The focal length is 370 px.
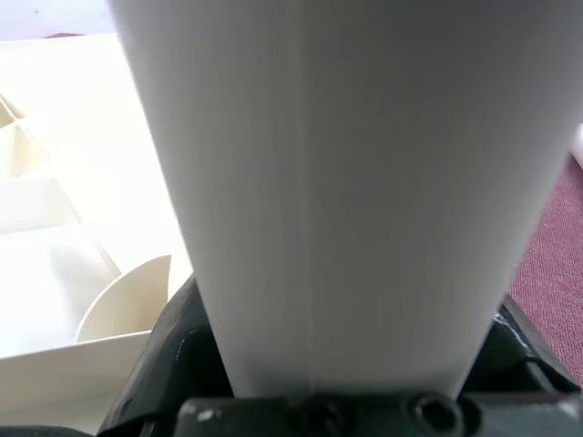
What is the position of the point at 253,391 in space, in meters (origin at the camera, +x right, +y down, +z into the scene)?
(-0.007, 0.032, 0.066)

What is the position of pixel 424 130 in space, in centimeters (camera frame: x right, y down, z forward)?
(1.5, -1.0, 4.3)

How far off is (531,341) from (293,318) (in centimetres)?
4.3

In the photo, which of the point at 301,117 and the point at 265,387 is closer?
the point at 301,117

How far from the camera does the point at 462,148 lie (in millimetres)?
44

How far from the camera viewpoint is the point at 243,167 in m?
0.05

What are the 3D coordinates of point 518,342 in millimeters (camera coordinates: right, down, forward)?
(40, 23, 65)

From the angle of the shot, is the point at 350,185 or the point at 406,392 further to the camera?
the point at 406,392

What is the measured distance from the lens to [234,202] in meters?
0.05

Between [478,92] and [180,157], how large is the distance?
3.9 cm

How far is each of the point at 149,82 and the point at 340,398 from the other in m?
0.06

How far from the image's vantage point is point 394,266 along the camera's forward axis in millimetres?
53

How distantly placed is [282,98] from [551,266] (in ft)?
0.69

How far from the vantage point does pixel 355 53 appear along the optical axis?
3.9 cm

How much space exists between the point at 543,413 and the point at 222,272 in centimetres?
5.2

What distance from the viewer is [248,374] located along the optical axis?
0.214 feet

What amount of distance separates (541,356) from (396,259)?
0.04m

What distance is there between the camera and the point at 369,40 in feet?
0.13

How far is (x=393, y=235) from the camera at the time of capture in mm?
50

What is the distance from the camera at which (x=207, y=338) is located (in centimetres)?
6.5
